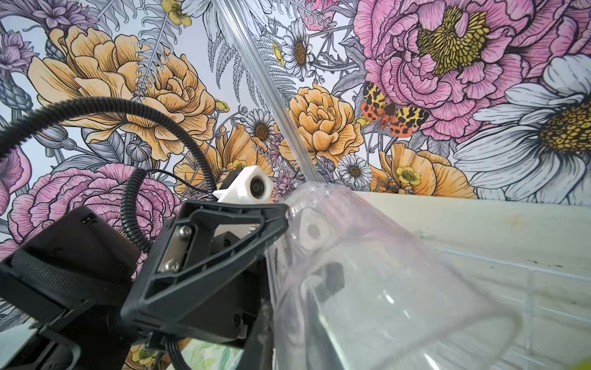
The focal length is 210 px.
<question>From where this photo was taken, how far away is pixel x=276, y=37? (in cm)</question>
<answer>57.5</answer>
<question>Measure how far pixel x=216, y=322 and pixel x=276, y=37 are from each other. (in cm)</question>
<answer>65.9</answer>
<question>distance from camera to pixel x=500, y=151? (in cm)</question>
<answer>38.5</answer>
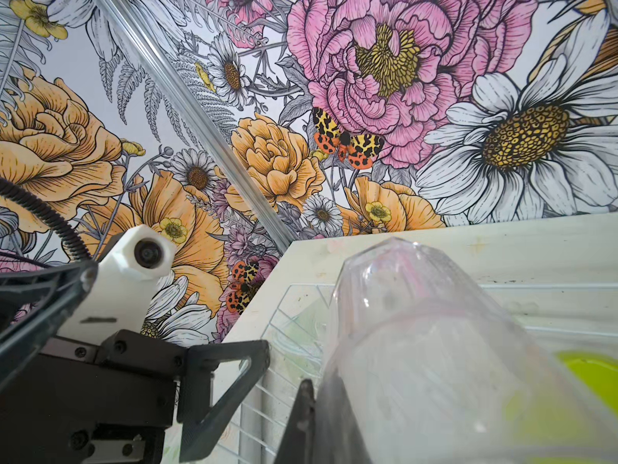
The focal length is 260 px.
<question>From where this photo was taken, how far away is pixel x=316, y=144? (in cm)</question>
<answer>57.9</answer>
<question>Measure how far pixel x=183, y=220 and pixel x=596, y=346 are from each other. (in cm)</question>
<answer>75.6</answer>
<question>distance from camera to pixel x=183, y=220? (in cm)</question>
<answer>66.7</answer>
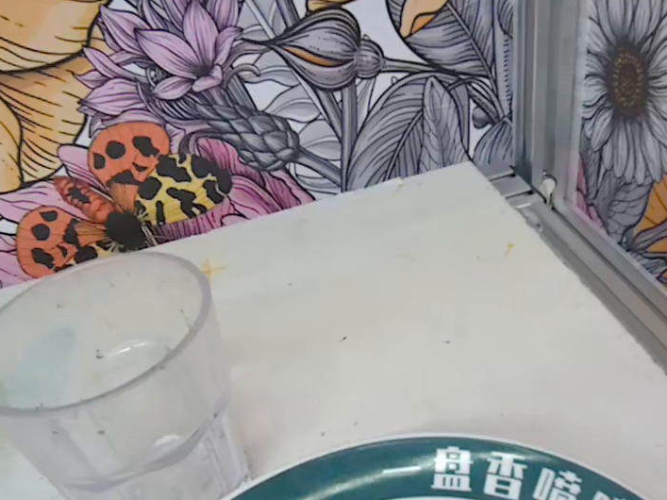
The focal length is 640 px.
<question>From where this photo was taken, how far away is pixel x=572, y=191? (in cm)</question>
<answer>49.3</answer>
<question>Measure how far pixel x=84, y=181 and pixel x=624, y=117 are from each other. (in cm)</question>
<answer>35.8</answer>
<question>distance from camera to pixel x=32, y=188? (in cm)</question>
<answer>45.4</answer>
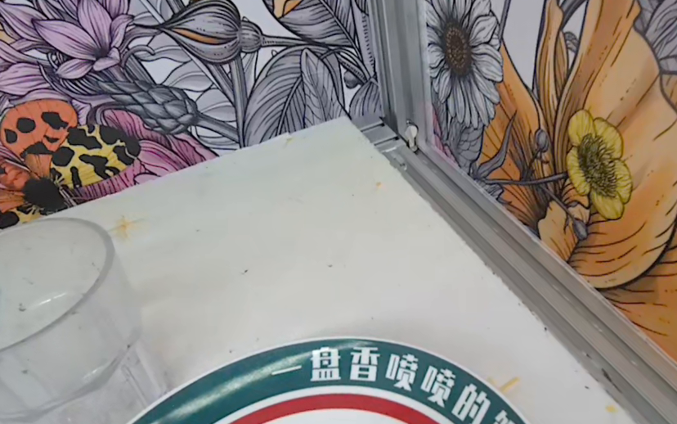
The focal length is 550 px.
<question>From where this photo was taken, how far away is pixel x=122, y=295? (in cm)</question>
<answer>25.5</answer>
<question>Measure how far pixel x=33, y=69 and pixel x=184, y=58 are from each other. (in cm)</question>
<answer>10.2</answer>
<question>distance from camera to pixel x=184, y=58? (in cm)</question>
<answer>48.3</answer>
